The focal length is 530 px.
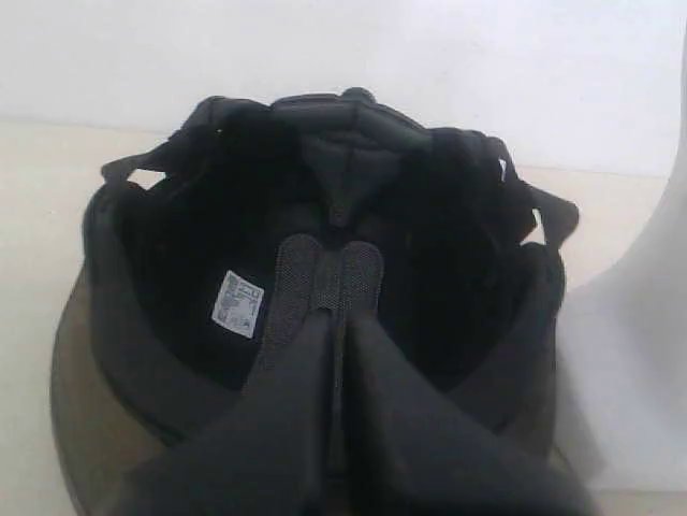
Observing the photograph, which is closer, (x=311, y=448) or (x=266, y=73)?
(x=311, y=448)

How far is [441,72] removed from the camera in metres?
0.681

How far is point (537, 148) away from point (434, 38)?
0.235 metres

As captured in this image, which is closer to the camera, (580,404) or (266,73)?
(580,404)

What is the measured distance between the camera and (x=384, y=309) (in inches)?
14.83

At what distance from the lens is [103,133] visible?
2.181 ft

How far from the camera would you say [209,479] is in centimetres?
5.4

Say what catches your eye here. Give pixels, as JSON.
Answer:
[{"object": "helmet", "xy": [429, 270]}, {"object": "brownish visor", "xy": [75, 409]}]

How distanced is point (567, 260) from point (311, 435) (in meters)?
0.545

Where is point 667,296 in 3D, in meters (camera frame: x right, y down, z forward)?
(0.181, 0.035, 0.298)

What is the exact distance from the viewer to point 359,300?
376 millimetres

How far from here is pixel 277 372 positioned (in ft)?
0.284

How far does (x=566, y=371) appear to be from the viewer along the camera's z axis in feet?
1.104

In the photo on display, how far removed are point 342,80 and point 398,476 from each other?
0.656 m

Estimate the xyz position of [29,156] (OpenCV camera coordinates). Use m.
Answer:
(-0.342, -0.085, 0.585)

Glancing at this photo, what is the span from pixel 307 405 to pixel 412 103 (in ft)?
2.182

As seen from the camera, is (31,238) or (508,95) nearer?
(31,238)

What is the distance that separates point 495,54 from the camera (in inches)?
26.49
